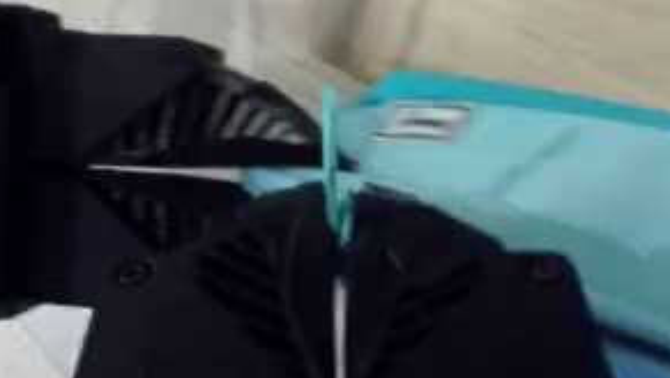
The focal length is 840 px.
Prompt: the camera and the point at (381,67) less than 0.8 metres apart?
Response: Yes.

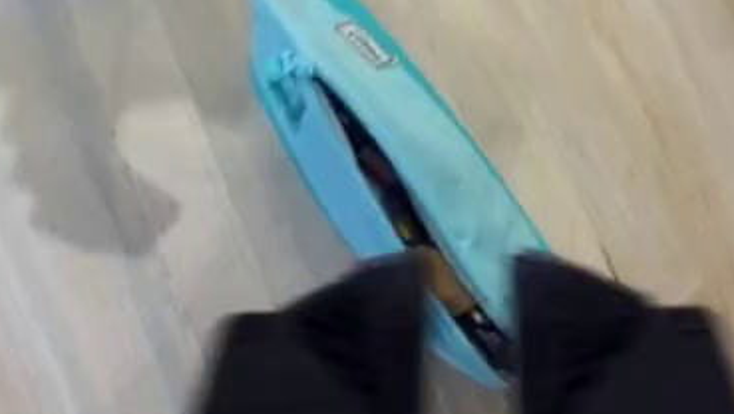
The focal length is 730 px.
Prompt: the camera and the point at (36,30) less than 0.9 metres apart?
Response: Yes.

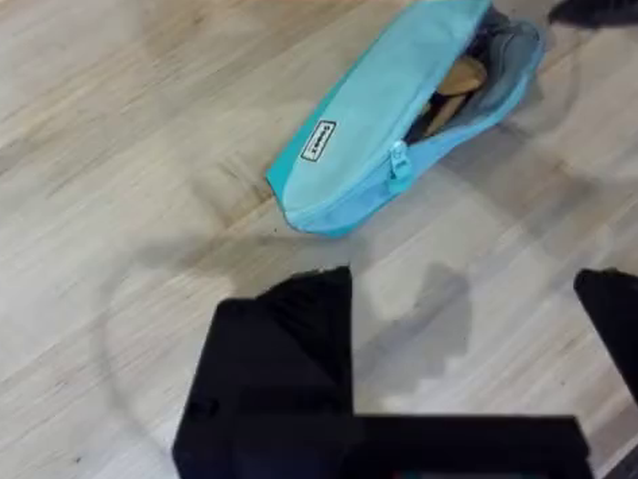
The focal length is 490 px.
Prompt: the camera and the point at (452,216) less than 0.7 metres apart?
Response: Yes.

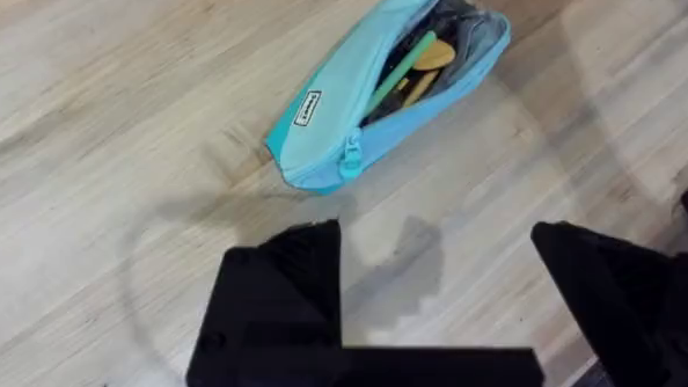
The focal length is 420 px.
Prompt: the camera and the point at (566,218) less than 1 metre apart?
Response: Yes.

